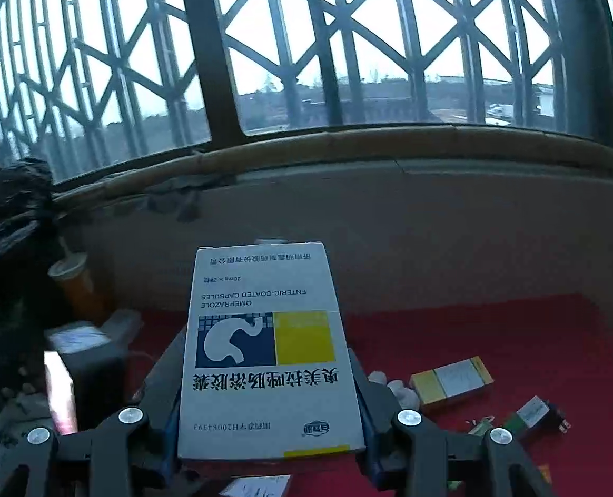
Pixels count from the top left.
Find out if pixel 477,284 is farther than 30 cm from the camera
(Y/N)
Y.

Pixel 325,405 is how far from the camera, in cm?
8.2 cm.

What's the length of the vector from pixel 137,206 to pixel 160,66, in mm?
371 mm.

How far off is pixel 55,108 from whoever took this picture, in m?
0.659 m.

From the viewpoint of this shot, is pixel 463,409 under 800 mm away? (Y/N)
Y.

